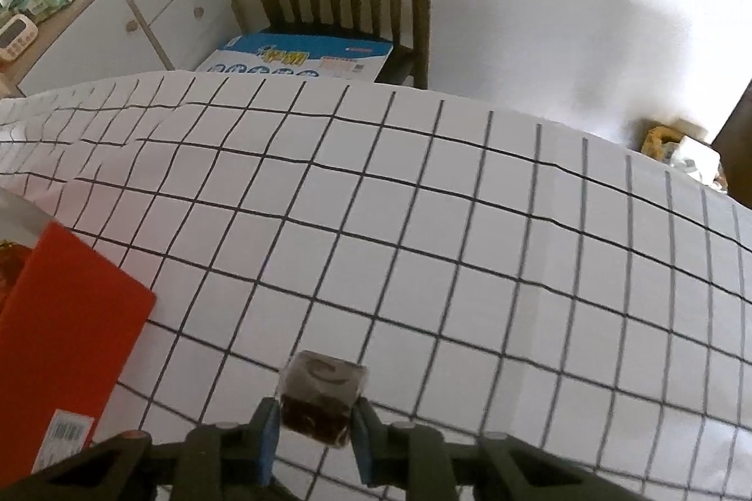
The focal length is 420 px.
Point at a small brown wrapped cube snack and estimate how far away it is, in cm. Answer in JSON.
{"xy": [321, 396], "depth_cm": 13.7}
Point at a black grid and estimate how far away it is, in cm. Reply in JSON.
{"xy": [465, 241], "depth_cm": 23.9}
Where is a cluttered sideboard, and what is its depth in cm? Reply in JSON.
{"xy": [84, 28], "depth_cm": 50.0}
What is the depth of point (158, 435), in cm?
23.7
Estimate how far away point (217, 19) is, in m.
0.790
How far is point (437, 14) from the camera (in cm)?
72.9
